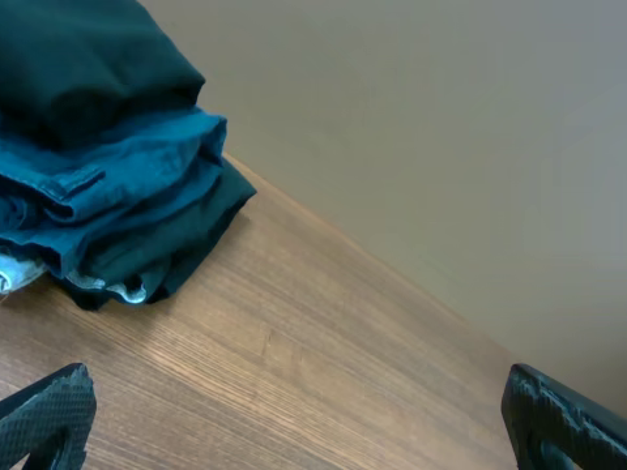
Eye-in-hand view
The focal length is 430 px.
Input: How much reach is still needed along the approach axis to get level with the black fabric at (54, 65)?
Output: 16.4cm
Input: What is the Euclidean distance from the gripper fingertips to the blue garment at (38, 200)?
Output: 18.7cm
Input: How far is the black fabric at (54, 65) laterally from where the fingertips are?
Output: left by 12.8cm
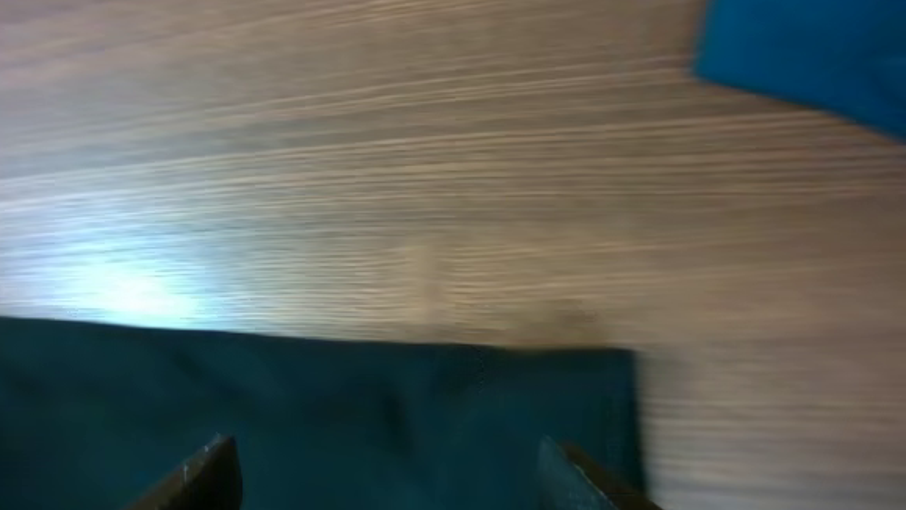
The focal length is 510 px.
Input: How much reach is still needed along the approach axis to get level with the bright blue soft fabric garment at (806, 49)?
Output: 13.9cm
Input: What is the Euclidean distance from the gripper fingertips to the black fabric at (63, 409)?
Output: 22.1cm
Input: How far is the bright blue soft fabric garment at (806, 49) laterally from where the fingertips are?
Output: right by 15.4cm
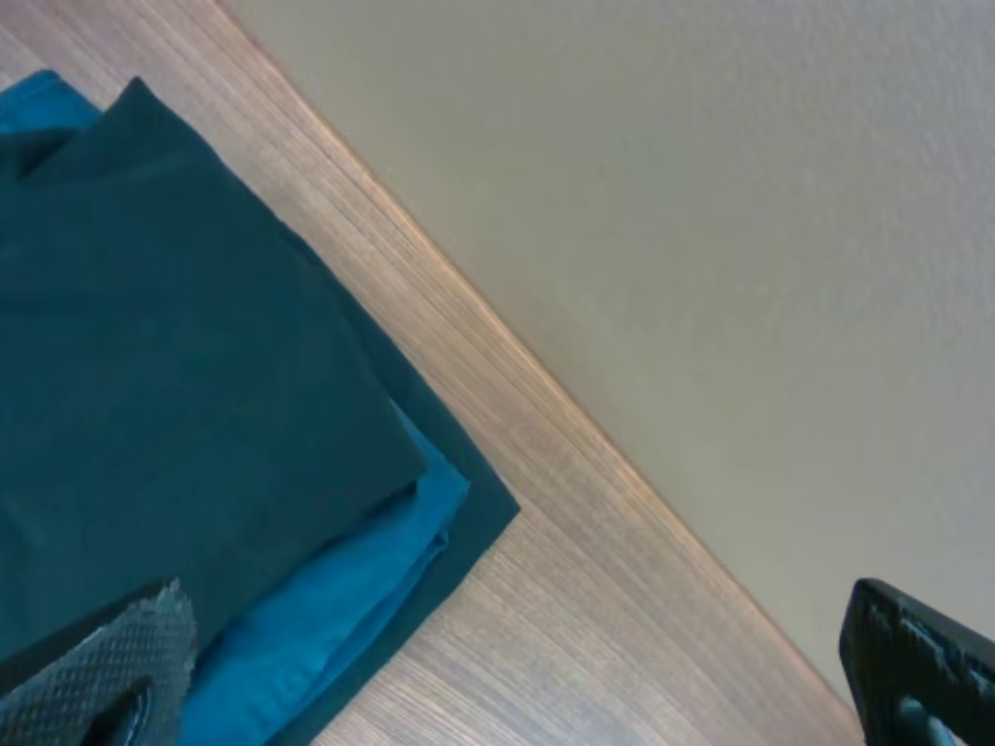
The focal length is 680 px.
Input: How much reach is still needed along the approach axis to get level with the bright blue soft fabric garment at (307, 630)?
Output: 12.7cm
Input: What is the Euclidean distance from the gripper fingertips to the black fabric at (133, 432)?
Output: 17.7cm
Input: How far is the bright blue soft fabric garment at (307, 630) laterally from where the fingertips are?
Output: left by 8.6cm
